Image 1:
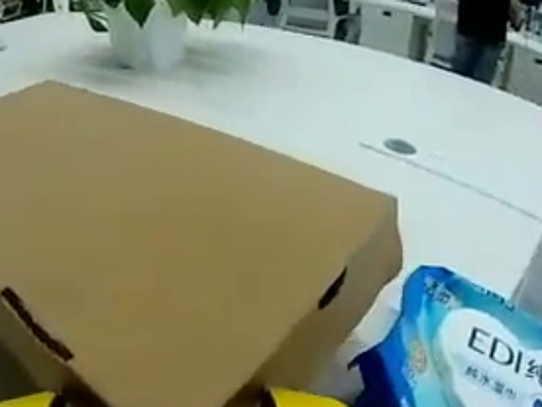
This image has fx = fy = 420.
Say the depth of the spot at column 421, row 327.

That's 20.0 cm.

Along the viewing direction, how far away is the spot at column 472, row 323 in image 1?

Approximately 20.7 cm.

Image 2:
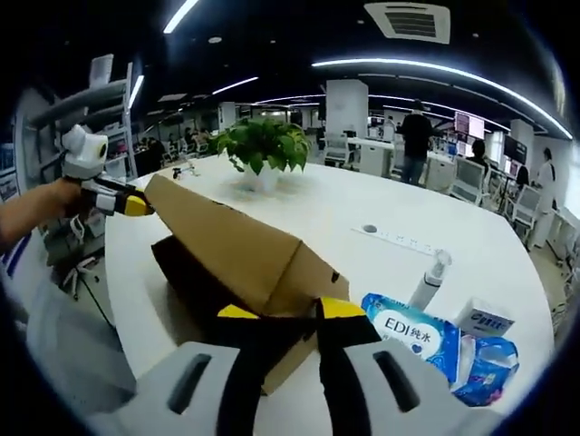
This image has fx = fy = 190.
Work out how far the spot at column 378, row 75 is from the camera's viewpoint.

Its depth is about 355.4 cm.

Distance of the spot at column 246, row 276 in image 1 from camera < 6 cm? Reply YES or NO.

NO

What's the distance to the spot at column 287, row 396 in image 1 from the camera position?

10.5 cm from the camera.

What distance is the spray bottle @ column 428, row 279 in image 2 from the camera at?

Around 20.1 cm.

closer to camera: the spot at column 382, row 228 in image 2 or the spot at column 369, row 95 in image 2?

The spot at column 382, row 228 in image 2 is closer.

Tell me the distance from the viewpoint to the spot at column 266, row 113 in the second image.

Approximately 575.7 cm.

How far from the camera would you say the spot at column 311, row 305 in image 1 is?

Roughly 12.4 cm.

